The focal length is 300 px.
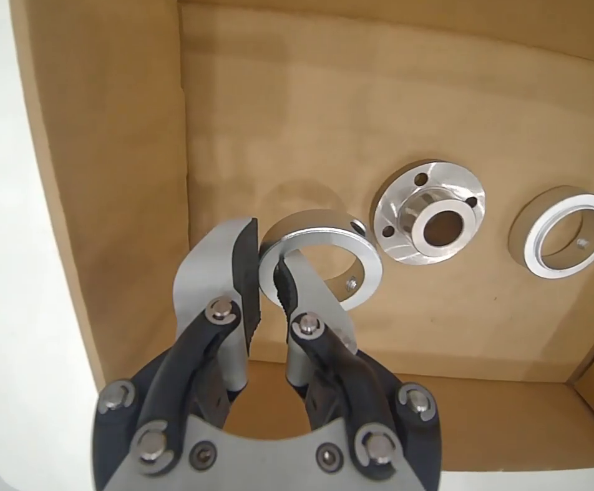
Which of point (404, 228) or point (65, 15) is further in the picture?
point (404, 228)

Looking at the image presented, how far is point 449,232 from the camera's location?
0.486ft

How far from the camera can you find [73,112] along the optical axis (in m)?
0.084

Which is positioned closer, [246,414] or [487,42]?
[487,42]

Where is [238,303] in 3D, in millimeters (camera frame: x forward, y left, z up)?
(94, 19, -18)

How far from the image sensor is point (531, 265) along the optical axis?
16.7cm

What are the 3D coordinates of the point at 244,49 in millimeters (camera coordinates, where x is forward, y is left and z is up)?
(127, 23, 86)

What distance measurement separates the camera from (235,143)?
0.470 feet

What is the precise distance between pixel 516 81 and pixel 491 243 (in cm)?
8.2

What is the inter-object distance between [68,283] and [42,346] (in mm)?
154

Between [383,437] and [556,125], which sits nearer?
[383,437]

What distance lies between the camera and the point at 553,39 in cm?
12.4

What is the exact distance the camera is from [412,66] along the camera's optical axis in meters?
0.135

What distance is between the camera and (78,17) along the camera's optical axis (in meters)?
0.078

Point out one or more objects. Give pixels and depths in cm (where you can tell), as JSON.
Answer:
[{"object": "flanged hub", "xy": [428, 218], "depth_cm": 14.1}, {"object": "silver collar ring", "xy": [321, 256]}]

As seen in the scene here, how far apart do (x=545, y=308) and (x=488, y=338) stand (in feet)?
0.128

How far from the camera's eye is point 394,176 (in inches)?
5.93

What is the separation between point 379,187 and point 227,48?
0.317 ft
